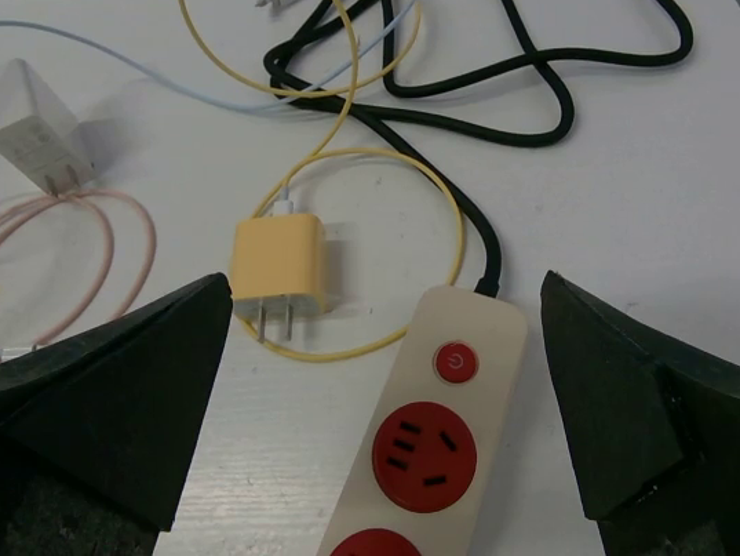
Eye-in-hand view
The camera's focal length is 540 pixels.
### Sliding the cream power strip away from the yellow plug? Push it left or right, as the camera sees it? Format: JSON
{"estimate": "right"}

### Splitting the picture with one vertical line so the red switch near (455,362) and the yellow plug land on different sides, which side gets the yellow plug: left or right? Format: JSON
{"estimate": "left"}

